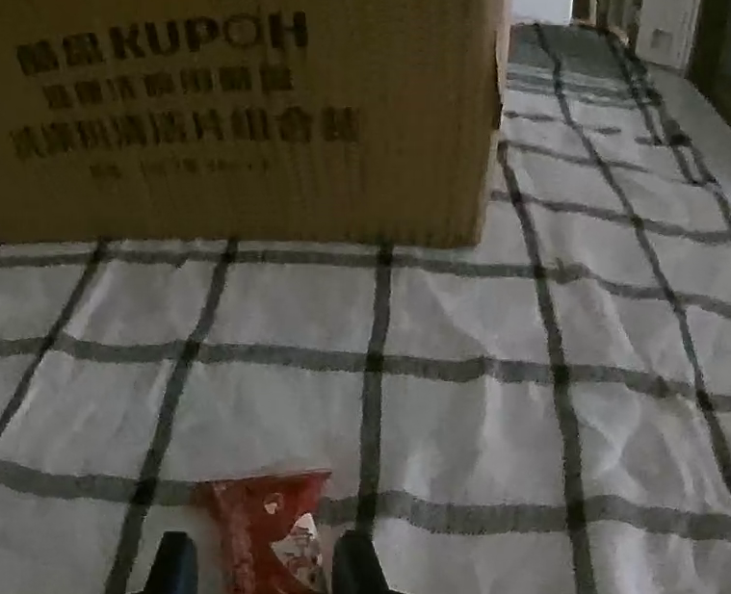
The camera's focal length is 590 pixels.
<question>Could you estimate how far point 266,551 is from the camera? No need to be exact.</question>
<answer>In camera coordinates, point 266,551 has a depth of 117 mm.</answer>
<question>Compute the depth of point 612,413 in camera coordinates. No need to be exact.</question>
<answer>Along the camera's viewing axis, point 612,413 is 170 mm out.</answer>
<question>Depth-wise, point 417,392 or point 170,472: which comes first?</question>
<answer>Of the two, point 417,392 and point 170,472, the one nearest the camera is point 170,472.</answer>
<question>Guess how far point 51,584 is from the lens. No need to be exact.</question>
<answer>The camera depth at point 51,584 is 122 mm.</answer>
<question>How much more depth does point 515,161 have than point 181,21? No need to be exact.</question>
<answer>Seen from the camera, point 515,161 lies further off than point 181,21 by about 123 mm.</answer>
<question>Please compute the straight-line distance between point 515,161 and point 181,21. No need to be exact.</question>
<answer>The 3D distance between point 515,161 and point 181,21 comes to 181 mm.</answer>
